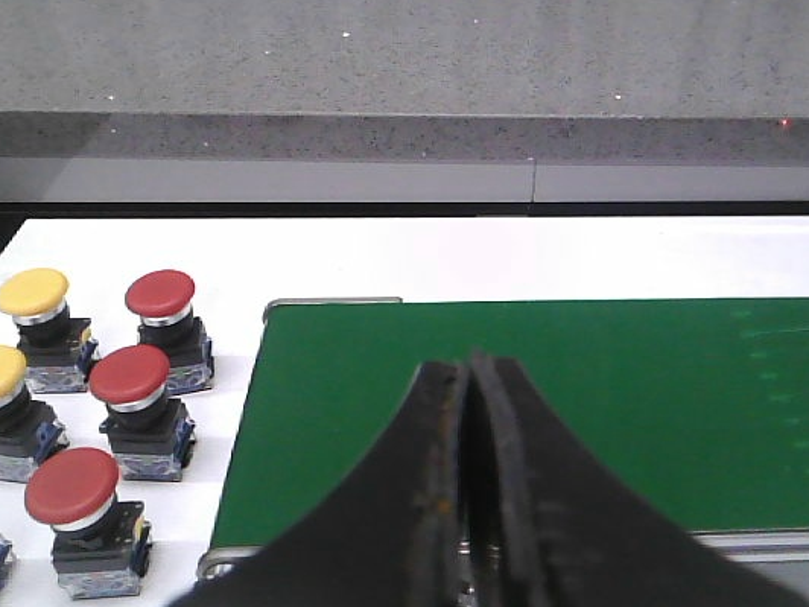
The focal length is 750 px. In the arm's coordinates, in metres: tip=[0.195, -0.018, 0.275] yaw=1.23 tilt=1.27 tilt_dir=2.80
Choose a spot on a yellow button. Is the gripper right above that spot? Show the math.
Yellow button: at (34, 292)
Going straight down, the gripper lands: below the picture
Error right in the picture ≈ -0.238 m
Error up in the picture ≈ 0.252 m
Picture right, in the arm's axes = (cos(yaw), sin(yaw)) = (cos(1.23), sin(1.23)) = (0.334, 0.942)
Picture up, in the arm's axes = (-sin(yaw), cos(yaw)) = (-0.942, 0.334)
Move = error right · picture right + error up · picture up = -0.238 · (0.334, 0.942) + 0.252 · (-0.942, 0.334) = (-0.317, -0.140) m
Target = tip + move = (0.195, -0.018) + (-0.317, -0.140) = (-0.122, -0.158) m
Distance to move = √((-0.317)² + (-0.140)²) = 0.347 m
Lined up (within 0.02 m)? 0.347 ≥ 0.02, so no
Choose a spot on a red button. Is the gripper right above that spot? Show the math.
Red button: at (75, 483)
Going straight down, the gripper lands: below the picture
Error right in the picture ≈ -0.164 m
Error up in the picture ≈ 0.128 m
Picture right, in the arm's axes = (cos(yaw), sin(yaw)) = (cos(1.23), sin(1.23)) = (0.334, 0.942)
Picture up, in the arm's axes = (-sin(yaw), cos(yaw)) = (-0.942, 0.334)
Move = error right · picture right + error up · picture up = -0.164 · (0.334, 0.942) + 0.128 · (-0.942, 0.334) = (-0.175, -0.112) m
Target = tip + move = (0.195, -0.018) + (-0.175, -0.112) = (0.020, -0.130) m
Distance to move = √((-0.175)² + (-0.112)²) = 0.208 m
Lined up (within 0.02 m)? 0.208 ≥ 0.02, so no
